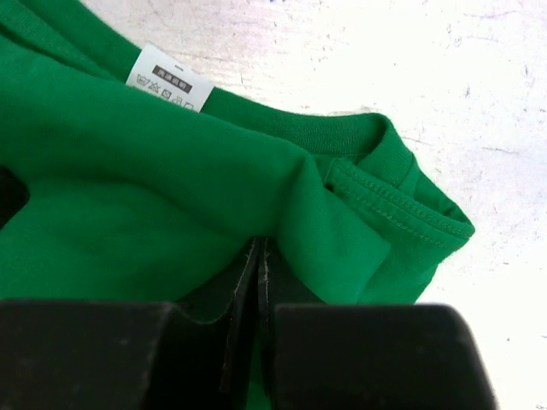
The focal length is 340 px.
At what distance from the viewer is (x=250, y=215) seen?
131mm

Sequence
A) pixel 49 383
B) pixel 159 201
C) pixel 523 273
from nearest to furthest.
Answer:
pixel 49 383
pixel 159 201
pixel 523 273

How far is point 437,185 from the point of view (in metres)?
0.161

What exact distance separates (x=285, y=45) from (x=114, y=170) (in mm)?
86

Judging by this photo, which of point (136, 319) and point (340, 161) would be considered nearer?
point (136, 319)

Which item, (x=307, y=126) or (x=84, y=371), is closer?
(x=84, y=371)

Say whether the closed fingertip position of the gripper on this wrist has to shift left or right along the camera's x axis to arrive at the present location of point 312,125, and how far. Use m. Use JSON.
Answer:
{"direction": "right", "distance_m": 0.023}

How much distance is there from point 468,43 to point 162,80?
0.446 ft

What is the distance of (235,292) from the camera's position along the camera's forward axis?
0.087m

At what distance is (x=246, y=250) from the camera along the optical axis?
12.7 cm

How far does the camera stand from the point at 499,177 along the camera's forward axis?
164 millimetres

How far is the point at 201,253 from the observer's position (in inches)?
5.42

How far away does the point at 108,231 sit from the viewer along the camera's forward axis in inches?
5.11

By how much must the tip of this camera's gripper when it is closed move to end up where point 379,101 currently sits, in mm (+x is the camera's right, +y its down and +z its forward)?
(54, -66, 1)

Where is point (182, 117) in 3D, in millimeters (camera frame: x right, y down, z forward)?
(-32, -33, 117)

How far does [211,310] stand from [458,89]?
0.150m

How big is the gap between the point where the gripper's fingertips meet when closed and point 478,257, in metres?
0.114

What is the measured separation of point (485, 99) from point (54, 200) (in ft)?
0.628

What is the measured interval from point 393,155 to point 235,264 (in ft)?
0.259

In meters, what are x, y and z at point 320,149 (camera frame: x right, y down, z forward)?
(0.020, -0.026, 0.141)

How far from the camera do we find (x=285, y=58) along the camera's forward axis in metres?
0.142

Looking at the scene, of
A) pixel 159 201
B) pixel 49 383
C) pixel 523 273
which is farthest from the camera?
pixel 523 273

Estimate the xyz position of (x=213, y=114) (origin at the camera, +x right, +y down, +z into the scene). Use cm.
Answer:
(-2.5, -4.0, 13.9)

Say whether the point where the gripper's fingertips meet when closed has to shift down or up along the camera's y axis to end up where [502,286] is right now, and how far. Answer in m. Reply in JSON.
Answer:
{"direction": "down", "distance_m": 0.024}

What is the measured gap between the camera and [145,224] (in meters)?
0.131

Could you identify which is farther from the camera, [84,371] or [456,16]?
[456,16]

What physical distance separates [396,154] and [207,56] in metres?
0.088
